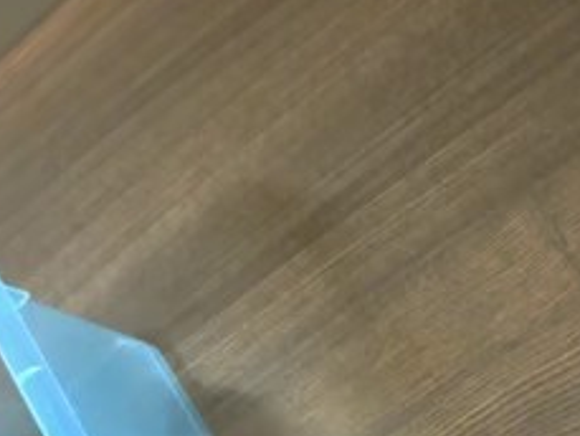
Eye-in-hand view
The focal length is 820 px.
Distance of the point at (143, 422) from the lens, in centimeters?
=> Approximately 36.2 cm.
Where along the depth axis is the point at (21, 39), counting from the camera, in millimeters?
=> It's roughly 532 mm from the lens.
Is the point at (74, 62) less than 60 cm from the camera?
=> yep
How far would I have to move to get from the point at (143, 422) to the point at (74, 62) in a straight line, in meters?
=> Somewhere around 0.245 m.
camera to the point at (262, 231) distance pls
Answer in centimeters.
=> Roughly 42.8 cm.
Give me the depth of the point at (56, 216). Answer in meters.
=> Somewhere near 0.489 m.
